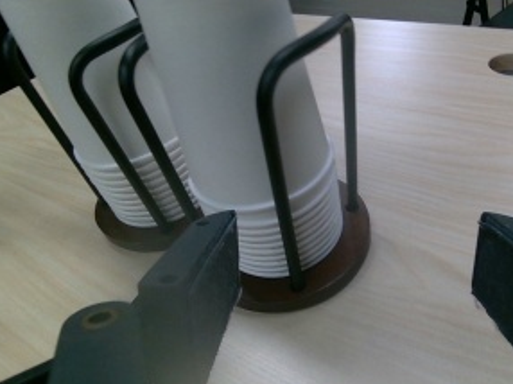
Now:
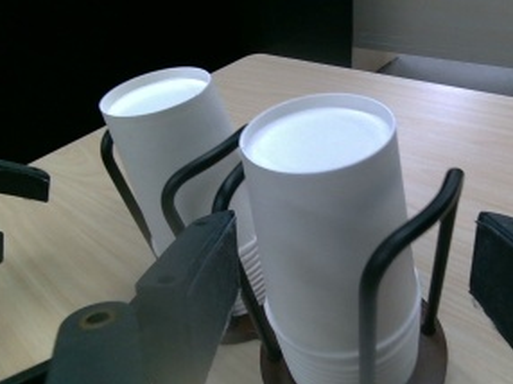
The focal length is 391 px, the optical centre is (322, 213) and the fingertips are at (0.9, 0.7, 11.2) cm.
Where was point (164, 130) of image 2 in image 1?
[61, 7]
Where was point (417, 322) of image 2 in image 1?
[333, 183]
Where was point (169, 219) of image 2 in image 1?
[82, 103]
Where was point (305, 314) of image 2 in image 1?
[219, 167]
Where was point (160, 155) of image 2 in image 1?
[61, 36]
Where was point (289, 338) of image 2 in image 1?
[211, 203]
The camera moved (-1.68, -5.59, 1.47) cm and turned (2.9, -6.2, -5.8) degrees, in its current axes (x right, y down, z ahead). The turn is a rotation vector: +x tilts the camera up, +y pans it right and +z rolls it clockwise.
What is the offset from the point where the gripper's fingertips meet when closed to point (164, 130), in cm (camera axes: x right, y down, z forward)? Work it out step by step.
Match in image 1: (61, 7)
Lens distortion: small
With the camera's turn undone = (61, 7) rotated by (-2.9, 6.2, 5.8) degrees = (143, 22)
Disparity in y = 22 - 130 = -108 px
Pixels from centre = 22 - 213 = -191 px
Depth = (focal length · move down - pixels from centre · move ahead) / disparity = (391 · (-5.59) - (-191) · 1.47) / (-108) = (-2185.69 - (-280.77)) / (-108) = -1904.92 / (-108) = 17.6 cm
Right of the camera = (x - centre x) · depth / focal length = (164 - 322) · 17.6 / 391 = -7.1 cm
Down from the camera = (y - centre y) · depth / focal length = (130 - 213) · 17.6 / 391 = -3.7 cm
Offset = (right, down, depth) - fingertips = (-7.1, -3.7, 17.6) - (0.9, 0.7, 11.2) = (-8.0, -4.4, 6.4) cm
Would the fingertips close on that exact spot? no
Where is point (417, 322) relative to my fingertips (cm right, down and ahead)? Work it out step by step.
Match in image 1: (333, 183)
Lens distortion: small
With the camera's turn undone = (333, 183) rotated by (-2.9, 6.2, 5.8) degrees = (378, 206)
Disparity in y = 206 - 322 = -116 px
Pixels from centre = 206 - 213 = -7 px
Depth = (focal length · move down - pixels from centre · move ahead) / disparity = (391 · (-5.59) - (-7) · 1.47) / (-116) = (-2185.69 - (-10.29)) / (-116) = -2175.4 / (-116) = 18.8 cm
Right of the camera = (x - centre x) · depth / focal length = (417 - 322) · 18.8 / 391 = 4.6 cm
Down from the camera = (y - centre y) · depth / focal length = (322 - 213) · 18.8 / 391 = 5.2 cm
Offset = (right, down, depth) - fingertips = (4.6, 5.2, 18.8) - (0.9, 0.7, 11.2) = (3.7, 4.5, 7.6) cm
Would the fingertips close on that exact spot? no
